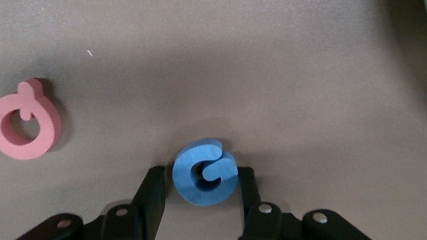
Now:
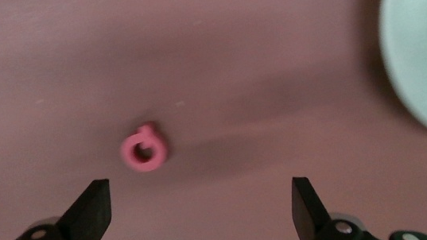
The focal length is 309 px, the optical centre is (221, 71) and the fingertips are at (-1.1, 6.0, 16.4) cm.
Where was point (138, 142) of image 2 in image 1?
[15, 108]
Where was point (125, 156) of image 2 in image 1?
out of view
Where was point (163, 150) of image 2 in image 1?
[52, 126]
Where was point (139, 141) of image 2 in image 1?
[16, 106]
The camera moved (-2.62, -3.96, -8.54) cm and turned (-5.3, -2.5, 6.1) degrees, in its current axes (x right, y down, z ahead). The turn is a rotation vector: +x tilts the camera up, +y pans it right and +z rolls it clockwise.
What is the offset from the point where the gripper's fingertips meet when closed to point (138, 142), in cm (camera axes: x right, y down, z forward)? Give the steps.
Same point in image 1: (15, 108)
Lens distortion: small
With the camera's turn undone = (15, 108) rotated by (5.3, 2.5, -6.1) degrees = (39, 99)
Parallax in x = 39 - 138 = -99 px
Pixels from centre = 39 - 221 = -182 px
Depth = (focal length × move right - pixels from centre × move ahead) / parallax = (309 × (-2.62) - (-182) × (-8.54)) / (-99) = (-809.58 - 1554.28) / (-99) = -2363.86 / (-99) = 23.9 cm
Right of the camera = (x - centre x) × depth / focal length = (138 - 221) × 23.9 / 309 = -6.4 cm
Down from the camera = (y - centre y) × depth / focal length = (142 - 71) × 23.9 / 309 = 5.5 cm
From the fingertips = (right, down, depth) - fingertips = (-6.4, 5.5, 23.9) - (-1.1, 6.0, 16.4) = (-5.3, -0.5, 7.5) cm
Would the fingertips close on that exact spot? no
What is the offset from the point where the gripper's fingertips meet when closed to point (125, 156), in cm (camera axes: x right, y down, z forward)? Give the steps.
Same point in image 1: out of view, so can't triangulate
Depth by eye ≈ 23.6 cm
Right of the camera = (x - centre x) × depth / focal length = (125 - 221) × 23.6 / 309 = -7.3 cm
Down from the camera = (y - centre y) × depth / focal length = (156 - 71) × 23.6 / 309 = 6.5 cm
From the fingertips = (right, down, depth) - fingertips = (-7.3, 6.5, 23.6) - (-1.1, 6.0, 16.4) = (-6.2, 0.5, 7.2) cm
Would the fingertips close on that exact spot? no
